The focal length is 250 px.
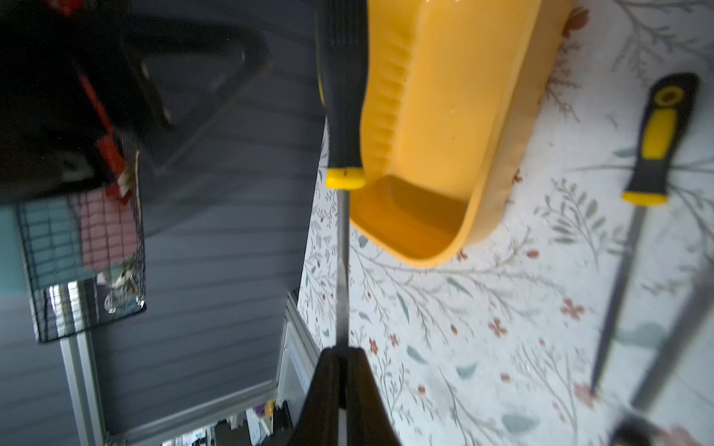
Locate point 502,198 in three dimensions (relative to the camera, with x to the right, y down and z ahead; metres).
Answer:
(0.117, -0.014, 0.187)

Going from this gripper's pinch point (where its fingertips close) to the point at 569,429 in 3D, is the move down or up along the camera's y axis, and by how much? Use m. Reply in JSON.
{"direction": "down", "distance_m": 0.082}

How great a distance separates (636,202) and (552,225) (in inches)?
1.70

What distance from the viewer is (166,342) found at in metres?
0.504

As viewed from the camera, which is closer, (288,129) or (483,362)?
(483,362)

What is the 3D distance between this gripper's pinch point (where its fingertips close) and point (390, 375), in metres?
0.262

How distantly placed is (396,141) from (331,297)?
0.265 meters

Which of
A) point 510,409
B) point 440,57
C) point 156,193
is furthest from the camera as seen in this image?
point 156,193

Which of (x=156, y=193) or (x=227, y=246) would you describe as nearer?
(x=156, y=193)

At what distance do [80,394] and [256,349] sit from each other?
1.017 feet

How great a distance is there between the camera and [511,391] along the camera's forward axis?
197 mm

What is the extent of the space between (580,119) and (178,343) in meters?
0.686

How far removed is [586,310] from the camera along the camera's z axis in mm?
160

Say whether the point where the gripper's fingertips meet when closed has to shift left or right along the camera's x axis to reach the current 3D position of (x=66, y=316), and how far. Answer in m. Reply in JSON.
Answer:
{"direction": "left", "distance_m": 0.296}

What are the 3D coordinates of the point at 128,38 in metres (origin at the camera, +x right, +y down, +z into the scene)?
(-0.102, -0.079, 0.117)

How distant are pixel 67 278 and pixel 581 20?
470mm

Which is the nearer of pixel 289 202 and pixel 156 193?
pixel 156 193

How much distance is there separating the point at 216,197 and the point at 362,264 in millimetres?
287

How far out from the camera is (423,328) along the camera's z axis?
0.885ft

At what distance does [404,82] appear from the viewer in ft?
0.941

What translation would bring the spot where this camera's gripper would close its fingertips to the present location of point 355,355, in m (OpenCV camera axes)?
(0.003, -0.007, -0.009)

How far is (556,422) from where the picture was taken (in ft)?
0.568

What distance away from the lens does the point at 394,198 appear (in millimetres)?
303

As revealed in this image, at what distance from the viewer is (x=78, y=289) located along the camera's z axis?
0.266 meters

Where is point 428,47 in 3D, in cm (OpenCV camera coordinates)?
(8.6, -16.6, 25.9)

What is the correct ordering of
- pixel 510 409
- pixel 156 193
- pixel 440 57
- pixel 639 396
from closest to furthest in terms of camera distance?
pixel 639 396
pixel 510 409
pixel 440 57
pixel 156 193

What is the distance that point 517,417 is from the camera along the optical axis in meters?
0.194
